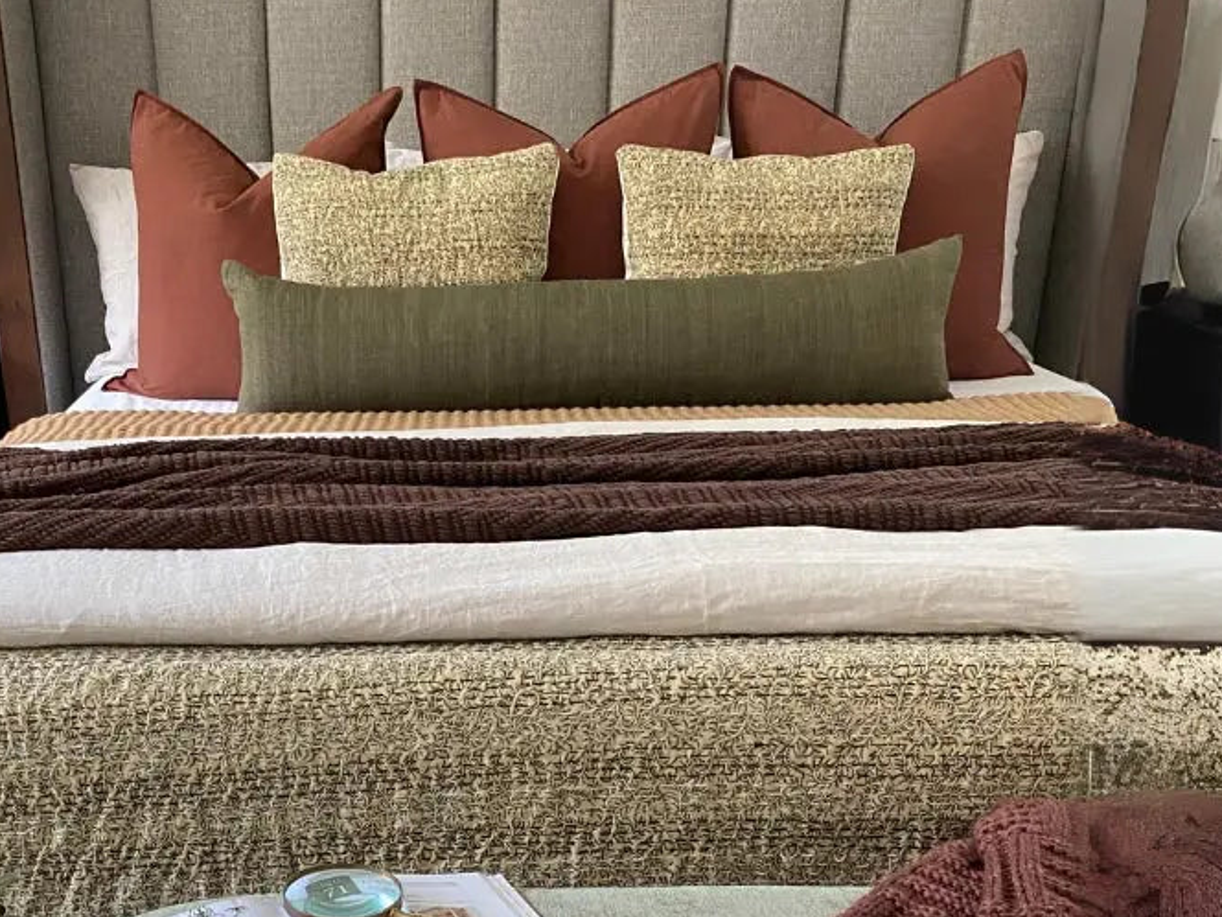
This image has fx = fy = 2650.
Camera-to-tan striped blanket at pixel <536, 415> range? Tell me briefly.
Roughly 4.19 metres.
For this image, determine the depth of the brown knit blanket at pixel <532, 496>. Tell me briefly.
Looks like 3.52 metres.
